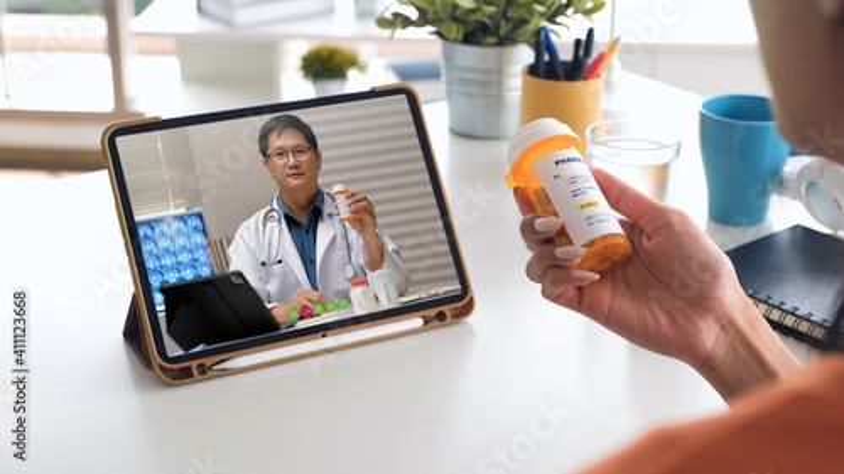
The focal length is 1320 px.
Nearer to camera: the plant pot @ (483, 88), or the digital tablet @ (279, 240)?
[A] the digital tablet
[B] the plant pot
[A]
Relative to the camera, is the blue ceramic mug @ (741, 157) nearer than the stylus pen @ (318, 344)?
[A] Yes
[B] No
[B]
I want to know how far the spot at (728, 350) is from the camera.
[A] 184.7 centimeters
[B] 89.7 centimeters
[B]
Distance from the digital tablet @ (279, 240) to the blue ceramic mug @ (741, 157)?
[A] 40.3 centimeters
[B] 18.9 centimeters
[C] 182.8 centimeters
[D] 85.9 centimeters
[A]
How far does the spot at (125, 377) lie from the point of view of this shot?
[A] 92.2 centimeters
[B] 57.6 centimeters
[A]
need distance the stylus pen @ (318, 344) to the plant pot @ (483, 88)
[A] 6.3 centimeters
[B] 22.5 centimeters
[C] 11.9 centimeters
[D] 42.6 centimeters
[D]
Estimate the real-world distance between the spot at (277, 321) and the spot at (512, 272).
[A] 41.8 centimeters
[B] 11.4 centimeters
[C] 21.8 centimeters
[C]
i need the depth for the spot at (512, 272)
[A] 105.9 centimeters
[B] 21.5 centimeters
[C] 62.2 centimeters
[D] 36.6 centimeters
[A]
